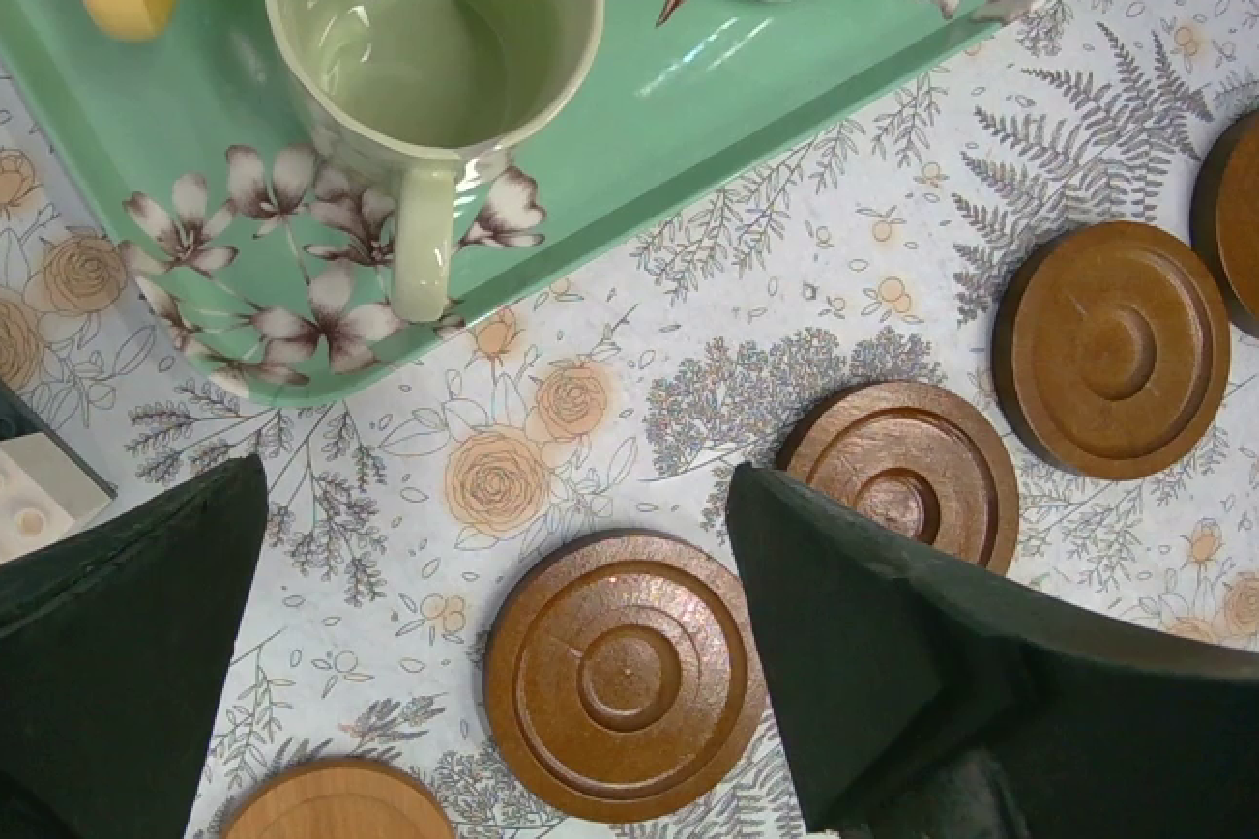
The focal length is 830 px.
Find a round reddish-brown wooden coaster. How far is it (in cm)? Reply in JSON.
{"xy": [1111, 321], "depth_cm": 35.1}
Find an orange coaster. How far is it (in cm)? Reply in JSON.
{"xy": [337, 799], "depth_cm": 29.5}
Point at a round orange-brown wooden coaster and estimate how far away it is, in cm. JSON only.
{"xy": [894, 447], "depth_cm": 33.0}
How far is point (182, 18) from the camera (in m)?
0.281
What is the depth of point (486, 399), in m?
0.308
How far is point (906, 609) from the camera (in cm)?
8.6
